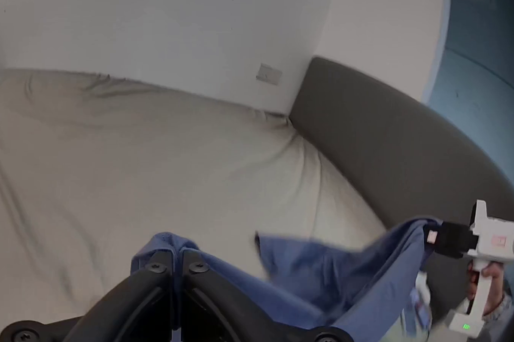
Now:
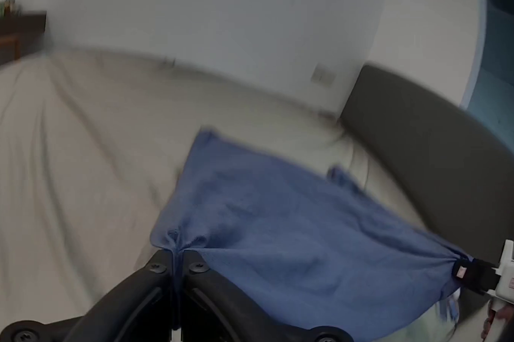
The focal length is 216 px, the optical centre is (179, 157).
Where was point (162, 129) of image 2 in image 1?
[80, 183]
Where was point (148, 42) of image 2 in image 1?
[79, 58]
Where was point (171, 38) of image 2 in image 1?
[103, 50]
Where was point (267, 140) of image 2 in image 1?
[204, 170]
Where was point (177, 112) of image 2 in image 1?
[100, 153]
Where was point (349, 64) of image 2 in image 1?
[295, 60]
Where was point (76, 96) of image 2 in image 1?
out of view
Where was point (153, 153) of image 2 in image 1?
[68, 221]
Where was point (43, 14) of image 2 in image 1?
out of view
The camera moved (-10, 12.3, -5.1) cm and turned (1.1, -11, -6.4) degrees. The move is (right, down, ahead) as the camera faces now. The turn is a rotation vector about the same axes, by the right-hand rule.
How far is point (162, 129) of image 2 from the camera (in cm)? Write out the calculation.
In image 1: (80, 183)
Lens distortion: too large to triangulate
Depth by eye ≈ 56.0 cm
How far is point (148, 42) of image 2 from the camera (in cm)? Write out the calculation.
In image 1: (79, 58)
Lens distortion: too large to triangulate
Depth by eye ≈ 125.1 cm
